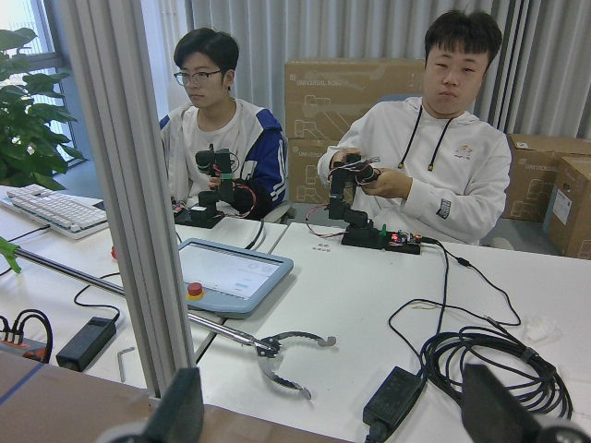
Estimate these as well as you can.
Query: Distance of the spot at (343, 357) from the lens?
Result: 29.6 inches
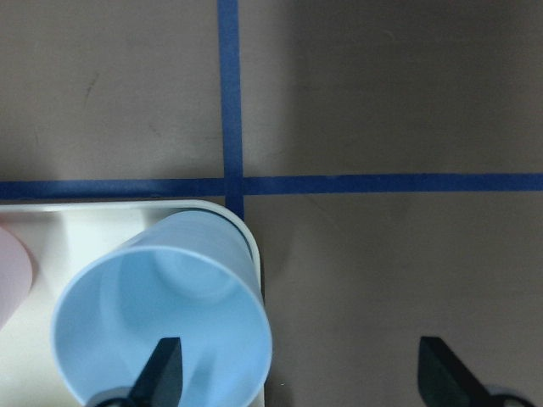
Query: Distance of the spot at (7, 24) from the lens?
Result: 7.3 inches
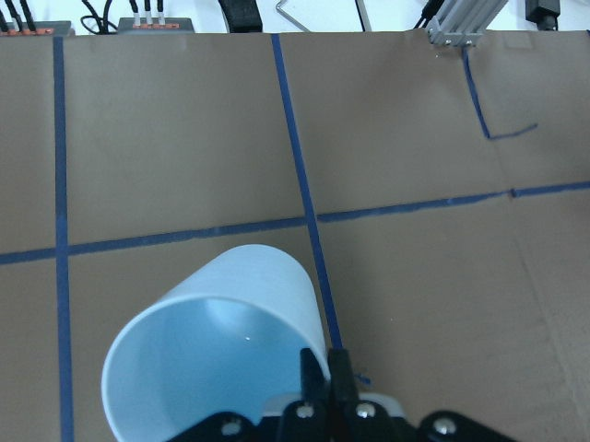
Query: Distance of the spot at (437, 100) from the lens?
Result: 21.1 inches
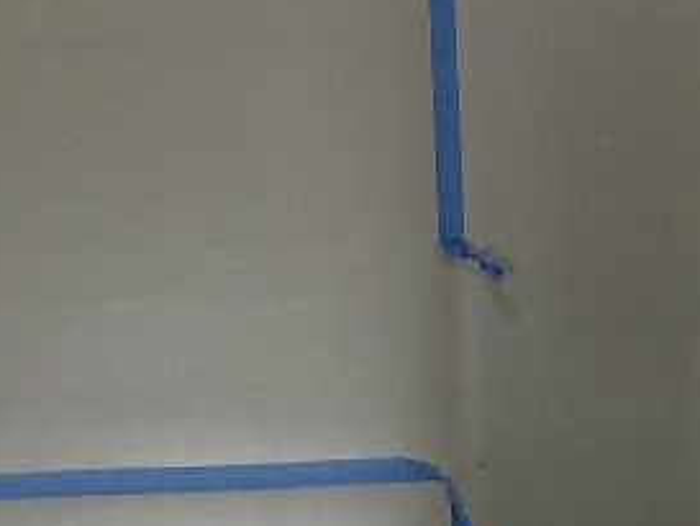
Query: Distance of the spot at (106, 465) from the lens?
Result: 18.4 inches
